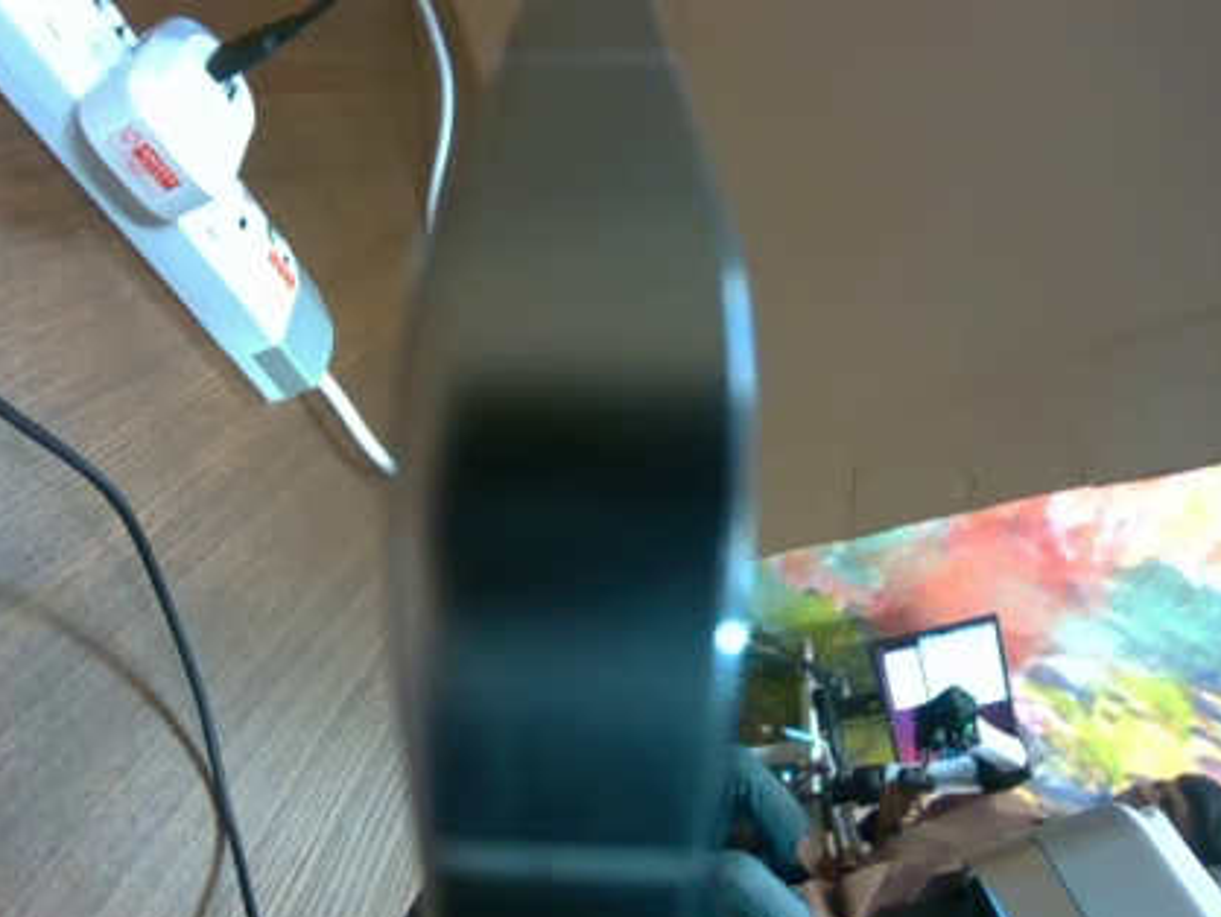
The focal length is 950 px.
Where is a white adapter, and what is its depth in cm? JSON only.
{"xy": [165, 121], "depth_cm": 31.3}
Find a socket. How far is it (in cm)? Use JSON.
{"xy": [48, 45], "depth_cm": 31.0}
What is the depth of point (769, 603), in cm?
237.9
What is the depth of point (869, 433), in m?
0.87
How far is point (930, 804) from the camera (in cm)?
175.9
